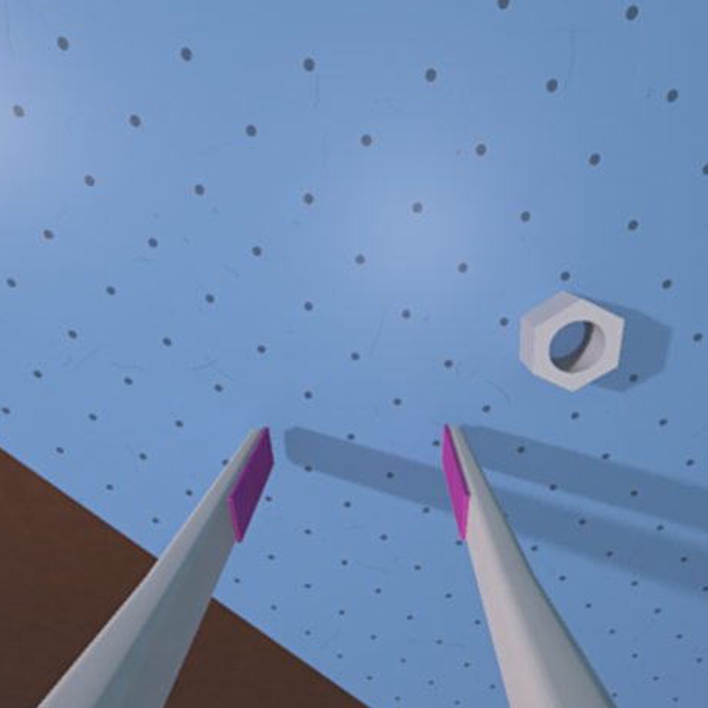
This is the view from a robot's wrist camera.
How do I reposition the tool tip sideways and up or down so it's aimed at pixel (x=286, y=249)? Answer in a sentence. Aiming the tool tip at pixel (x=286, y=249) without moving forward requires 21 mm to the left and 68 mm up.
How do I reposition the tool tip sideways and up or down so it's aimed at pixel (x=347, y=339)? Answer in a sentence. Aiming the tool tip at pixel (x=347, y=339) without moving forward requires 3 mm to the left and 39 mm up.
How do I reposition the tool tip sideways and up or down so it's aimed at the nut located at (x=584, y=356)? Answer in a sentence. Aiming the tool tip at the nut located at (x=584, y=356) without moving forward requires 75 mm to the right and 36 mm up.
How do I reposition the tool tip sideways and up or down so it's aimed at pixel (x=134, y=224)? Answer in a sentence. Aiming the tool tip at pixel (x=134, y=224) without moving forward requires 67 mm to the left and 75 mm up.
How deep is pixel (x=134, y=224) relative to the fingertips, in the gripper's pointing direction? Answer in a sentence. Pixel (x=134, y=224) lies ahead of the gripper tips, along the gripper axis, by 7 mm.
